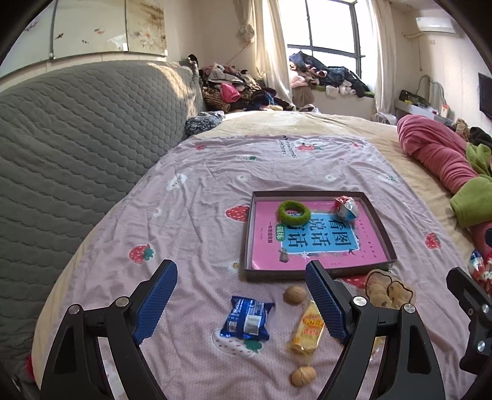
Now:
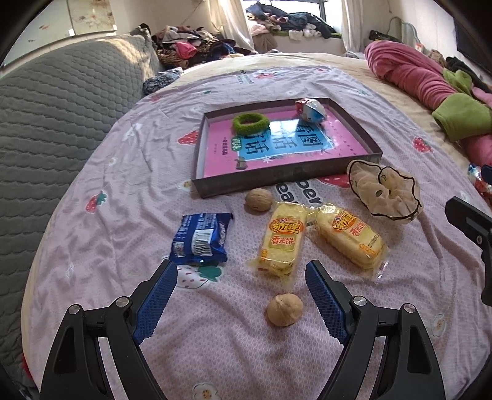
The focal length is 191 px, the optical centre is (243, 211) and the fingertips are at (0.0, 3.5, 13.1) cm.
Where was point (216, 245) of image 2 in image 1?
[262, 329]
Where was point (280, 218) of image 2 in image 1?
[311, 315]
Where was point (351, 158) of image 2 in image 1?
[371, 267]
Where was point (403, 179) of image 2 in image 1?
[406, 291]
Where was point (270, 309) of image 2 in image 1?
[294, 375]
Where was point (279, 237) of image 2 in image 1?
[308, 329]
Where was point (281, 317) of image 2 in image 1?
[301, 381]
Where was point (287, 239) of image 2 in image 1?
[314, 331]
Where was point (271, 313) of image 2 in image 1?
[294, 377]
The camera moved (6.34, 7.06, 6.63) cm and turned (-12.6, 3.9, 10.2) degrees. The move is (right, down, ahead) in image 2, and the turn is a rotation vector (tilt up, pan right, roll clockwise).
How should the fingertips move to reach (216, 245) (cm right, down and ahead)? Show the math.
Same point in image 1: (262, 329)
Lens distortion: too large to triangulate
Depth by eye ~ 19.8 cm
Right of the camera = (x - centre x) * depth / focal length = (216 - 243) * 19.8 / 191 = -2.8 cm
Down from the camera = (y - centre y) * depth / focal length = (245 - 211) * 19.8 / 191 = 3.5 cm
Offset = (right, down, depth) - fingertips = (-2.8, 3.5, 19.8) - (0.0, 3.5, 13.1) = (-2.8, 0.0, 6.7) cm
Between the fingers? no
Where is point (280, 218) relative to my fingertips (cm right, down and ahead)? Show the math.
Same point in image 1: (311, 315)
Lens distortion: too large to triangulate
Depth by eye ~ 20.1 cm
Right of the camera = (x - centre x) * depth / focal length = (280 - 243) * 20.1 / 191 = 3.9 cm
Down from the camera = (y - centre y) * depth / focal length = (218 - 211) * 20.1 / 191 = 0.7 cm
Offset = (right, down, depth) - fingertips = (3.9, 0.7, 20.1) - (0.0, 3.5, 13.1) = (3.9, -2.8, 7.0) cm
Between the fingers? no
